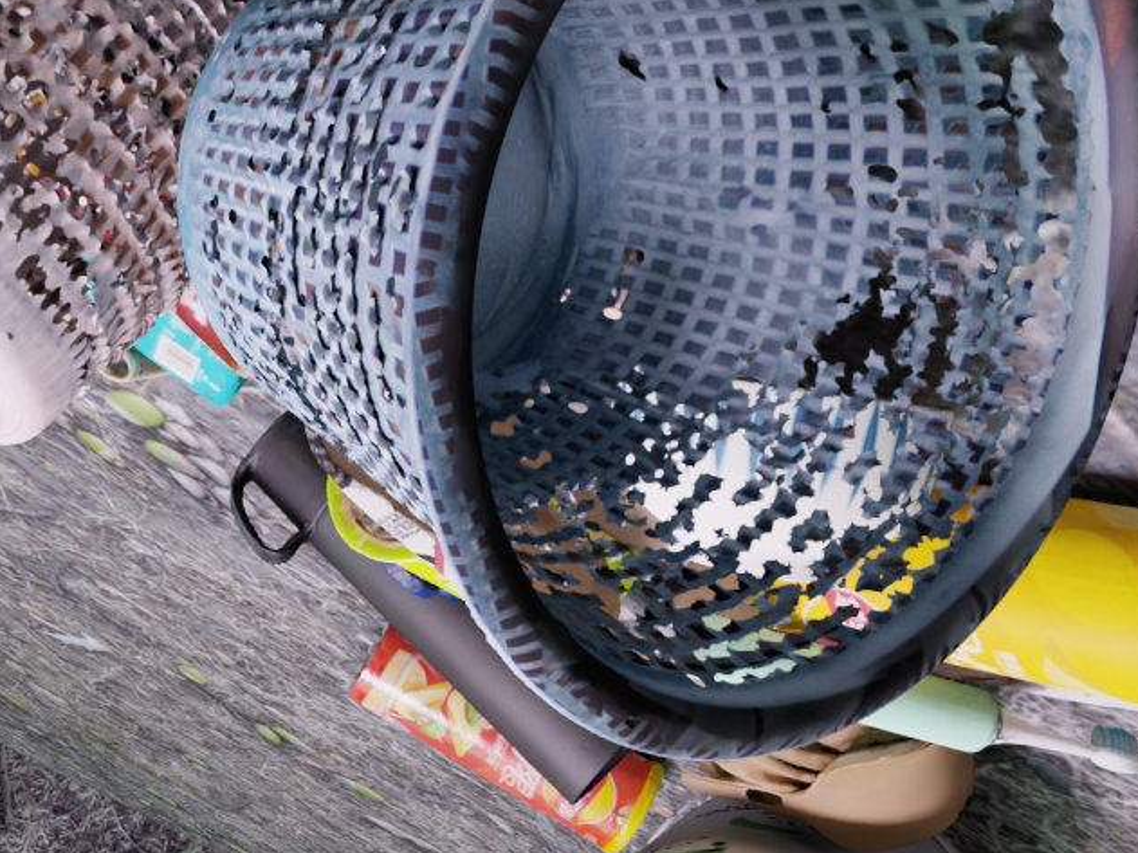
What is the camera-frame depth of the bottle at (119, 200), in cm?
67.6
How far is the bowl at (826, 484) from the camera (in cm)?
57.5
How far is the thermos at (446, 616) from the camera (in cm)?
84.0
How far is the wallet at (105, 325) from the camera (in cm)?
85.5
